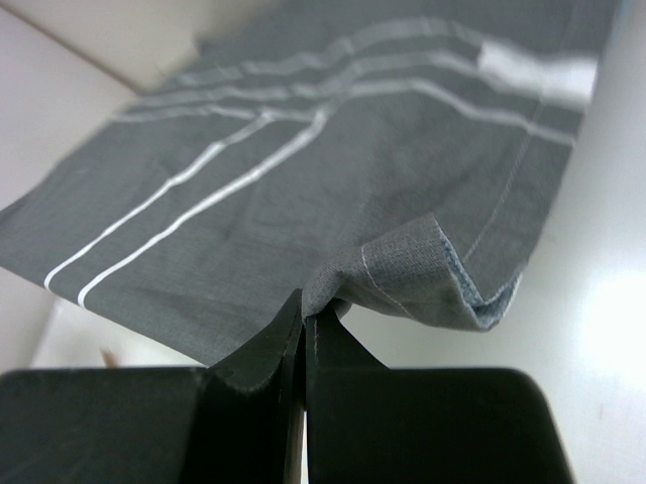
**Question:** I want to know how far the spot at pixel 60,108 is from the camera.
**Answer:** Roughly 70.6 cm

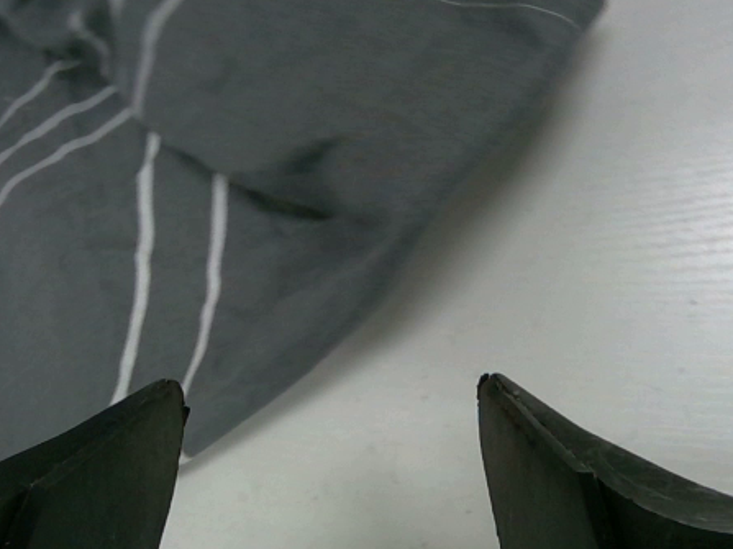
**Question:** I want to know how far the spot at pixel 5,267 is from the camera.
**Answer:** Roughly 34.4 cm

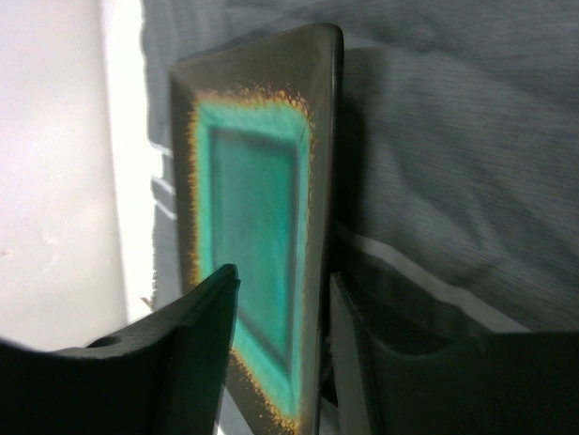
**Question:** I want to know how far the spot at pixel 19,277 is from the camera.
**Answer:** Roughly 65.7 cm

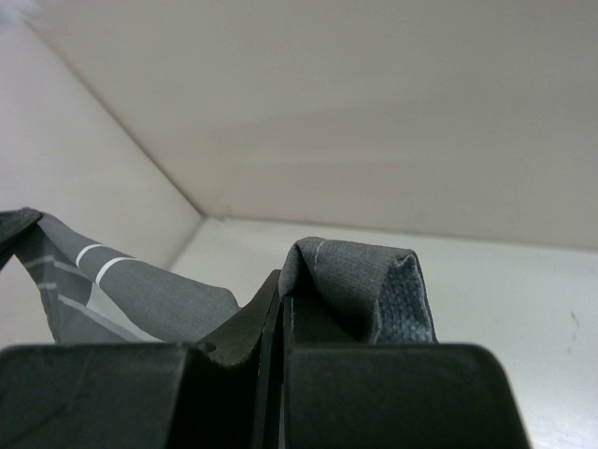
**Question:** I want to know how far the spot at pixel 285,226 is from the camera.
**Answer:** Roughly 84.3 cm

